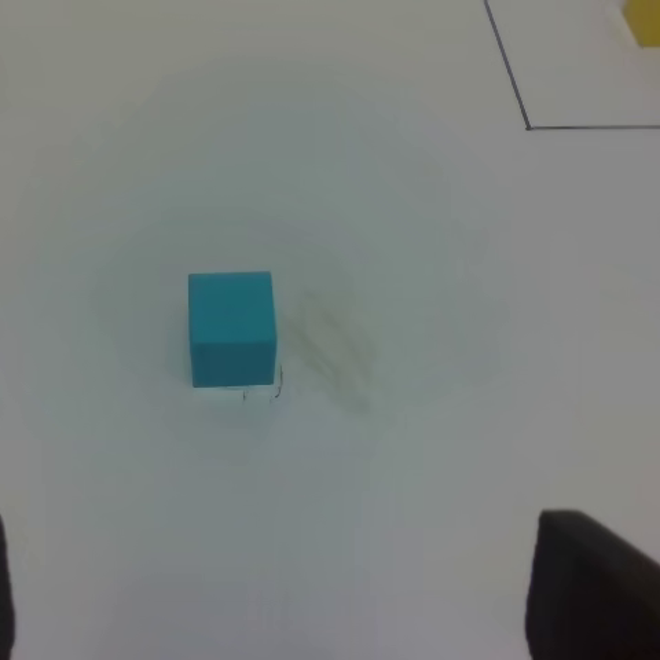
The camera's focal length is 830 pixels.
Scanning the photo from top to bottom, which of the cyan-blue cube at (234, 336) or the yellow block at (657, 21) would you reach first?
the yellow block

To bring the cyan-blue cube at (234, 336) toward the yellow block at (657, 21), should the gripper drag it rightward in the image?
yes

Measured horizontally, which is nearer the left border of the photo: the yellow block at (657, 21) or the cyan-blue cube at (234, 336)?
the cyan-blue cube

Trimming the image upward from its lower edge, which of the yellow block at (657, 21) or the cyan-blue cube at (234, 336) is the first to be trimmed off?
the cyan-blue cube

